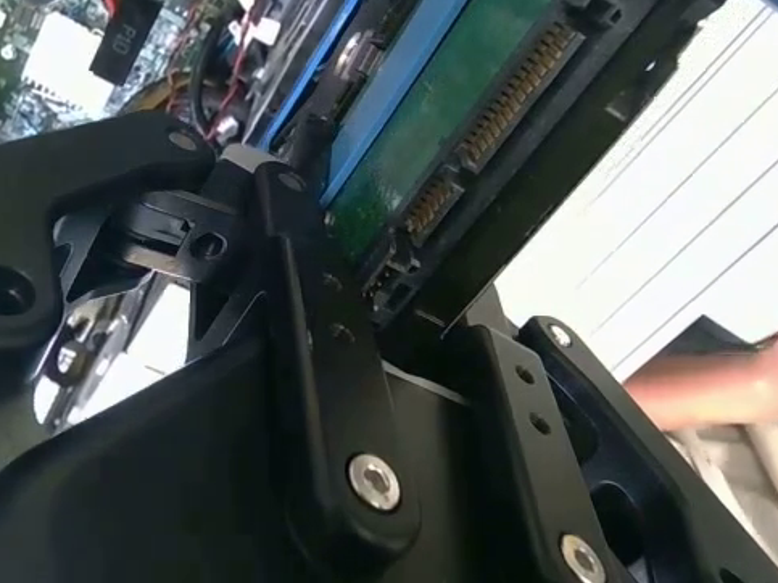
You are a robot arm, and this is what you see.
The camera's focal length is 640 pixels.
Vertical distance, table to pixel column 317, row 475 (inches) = 12
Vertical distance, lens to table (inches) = 13
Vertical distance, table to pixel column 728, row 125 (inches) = 0
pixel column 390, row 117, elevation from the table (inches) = 9
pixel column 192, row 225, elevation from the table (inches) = 10
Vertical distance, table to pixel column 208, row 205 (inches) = 10
